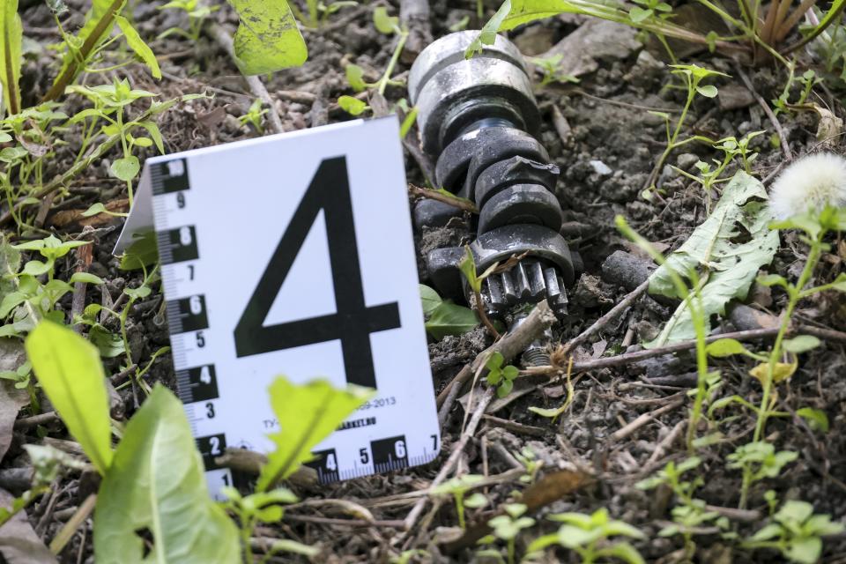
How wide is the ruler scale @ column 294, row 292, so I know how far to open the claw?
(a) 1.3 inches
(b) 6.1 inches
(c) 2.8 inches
c

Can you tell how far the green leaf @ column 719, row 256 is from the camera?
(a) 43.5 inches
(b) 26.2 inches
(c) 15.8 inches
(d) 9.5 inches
c

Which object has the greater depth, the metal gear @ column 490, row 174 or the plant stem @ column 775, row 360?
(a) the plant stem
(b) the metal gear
b

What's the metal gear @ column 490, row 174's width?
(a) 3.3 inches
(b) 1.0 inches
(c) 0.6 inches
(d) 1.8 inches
d

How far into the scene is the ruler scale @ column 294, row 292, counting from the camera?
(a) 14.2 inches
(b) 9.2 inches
a

